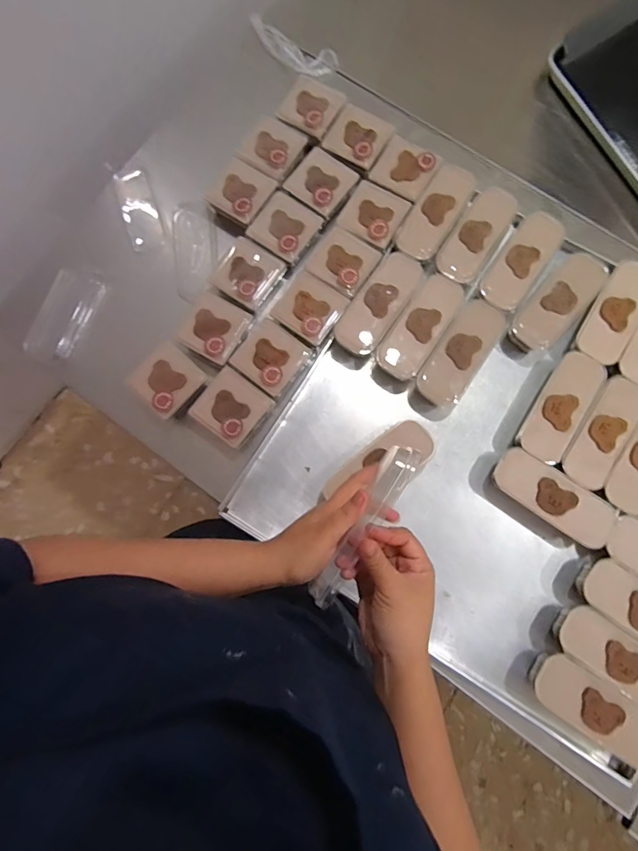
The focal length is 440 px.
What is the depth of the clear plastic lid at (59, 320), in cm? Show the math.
Opposite edges: (88, 271), (42, 359)
Physical size ≈ 15.0 cm
Apparent size = sqrt((88 - 42)^2 + (359 - 271)^2) = 99 px
Depth = focal length * physical size / apparent size = 440 * 15.0 / 99 = 66.7 cm
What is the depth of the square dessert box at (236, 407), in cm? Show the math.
Opposite edges: (205, 389), (255, 428)
Physical size ≈ 8.9 cm
Apparent size = sqrt((255 - 205)^2 + (428 - 389)^2) = 63 px
Depth = focal length * physical size / apparent size = 440 * 8.9 / 63 = 62.2 cm
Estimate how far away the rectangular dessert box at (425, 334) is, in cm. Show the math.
Opposite edges: (451, 280), (388, 375)
Physical size ≈ 16.3 cm
Apparent size = sqrt((451 - 388)^2 + (375 - 280)^2) = 114 px
Depth = focal length * physical size / apparent size = 440 * 16.3 / 114 = 62.9 cm
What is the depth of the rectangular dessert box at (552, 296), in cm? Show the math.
Opposite edges: (596, 259), (519, 347)
Physical size ≈ 16.6 cm
Apparent size = sqrt((596 - 519)^2 + (347 - 259)^2) = 117 px
Depth = focal length * physical size / apparent size = 440 * 16.6 / 117 = 62.4 cm
